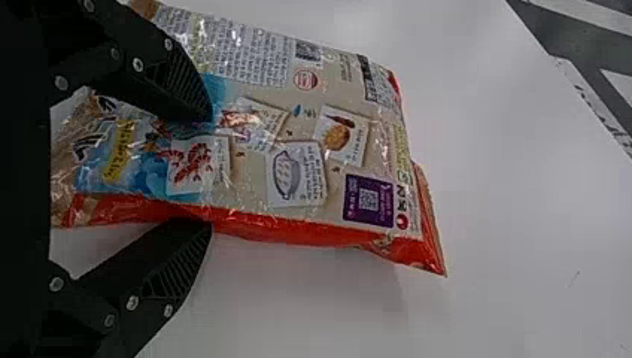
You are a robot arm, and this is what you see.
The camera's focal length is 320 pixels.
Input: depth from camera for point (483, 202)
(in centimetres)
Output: 27.3
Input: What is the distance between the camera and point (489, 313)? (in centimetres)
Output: 21.5
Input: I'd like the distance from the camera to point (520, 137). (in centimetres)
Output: 34.4
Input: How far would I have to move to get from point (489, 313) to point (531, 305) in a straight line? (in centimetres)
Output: 4.1
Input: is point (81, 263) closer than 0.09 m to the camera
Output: no
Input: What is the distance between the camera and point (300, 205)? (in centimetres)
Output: 17.6
